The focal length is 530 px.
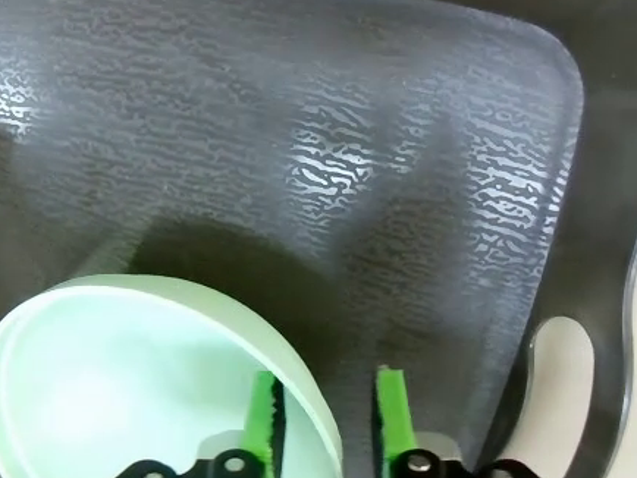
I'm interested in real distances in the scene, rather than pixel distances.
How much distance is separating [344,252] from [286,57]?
0.062 metres

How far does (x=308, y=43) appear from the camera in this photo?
150 mm

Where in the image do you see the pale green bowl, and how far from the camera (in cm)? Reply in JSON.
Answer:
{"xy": [109, 403], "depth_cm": 16.2}

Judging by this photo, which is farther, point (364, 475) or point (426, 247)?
point (364, 475)

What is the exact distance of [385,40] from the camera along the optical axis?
147mm

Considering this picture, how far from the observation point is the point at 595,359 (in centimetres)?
14.0

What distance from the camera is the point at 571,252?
149mm

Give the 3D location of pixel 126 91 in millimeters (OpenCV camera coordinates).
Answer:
(-61, -48, 160)

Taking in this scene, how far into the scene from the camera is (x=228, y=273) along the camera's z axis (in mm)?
171

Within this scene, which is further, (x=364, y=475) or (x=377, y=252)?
(x=364, y=475)

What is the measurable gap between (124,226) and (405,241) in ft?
0.304

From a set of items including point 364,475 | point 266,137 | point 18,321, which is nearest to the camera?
point 18,321

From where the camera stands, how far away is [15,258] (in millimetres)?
182

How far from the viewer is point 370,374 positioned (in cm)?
17.4

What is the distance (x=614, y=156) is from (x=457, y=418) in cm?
10.1

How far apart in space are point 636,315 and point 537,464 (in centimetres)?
6.8

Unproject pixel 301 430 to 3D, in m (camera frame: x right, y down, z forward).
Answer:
(-0.005, 0.052, 0.140)

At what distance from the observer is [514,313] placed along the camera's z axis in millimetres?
162
